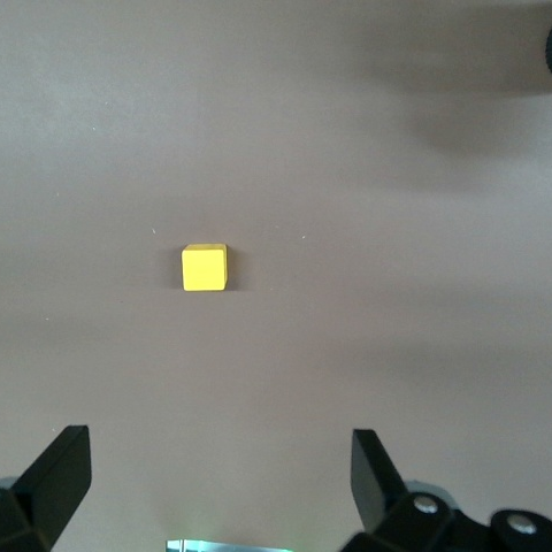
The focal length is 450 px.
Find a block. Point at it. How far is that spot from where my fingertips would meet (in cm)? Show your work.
Where the fingertips would meet: pixel (225, 439), depth ≈ 16.4 cm
Block: pixel (204, 259), depth ≈ 52.7 cm
Forward = object depth − fingertip depth = 52.7 − 16.4 = 36.3 cm
Right of the fingertips ≈ -4.9 cm
Down from the fingertips ≈ -8.2 cm
Total distance = √(forward² + right² + down²) = √(36.3² + (-4.9)² + (-8.2)²) = 37.5 cm
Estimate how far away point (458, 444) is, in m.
0.629
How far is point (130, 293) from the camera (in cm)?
59.4
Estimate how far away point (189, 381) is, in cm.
62.1
